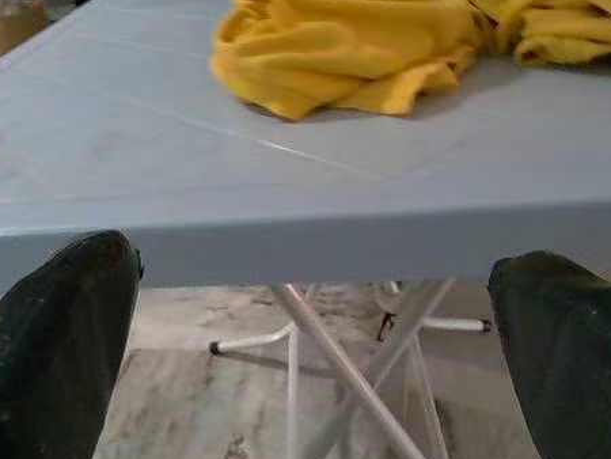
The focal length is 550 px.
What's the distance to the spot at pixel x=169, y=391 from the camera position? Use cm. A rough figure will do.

113 cm.

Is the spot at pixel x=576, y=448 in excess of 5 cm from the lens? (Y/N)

Y.

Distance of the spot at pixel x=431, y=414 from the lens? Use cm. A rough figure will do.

103 cm.

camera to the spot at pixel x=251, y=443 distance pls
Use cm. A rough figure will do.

101 cm.

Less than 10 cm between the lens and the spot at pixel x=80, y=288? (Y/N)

Y.

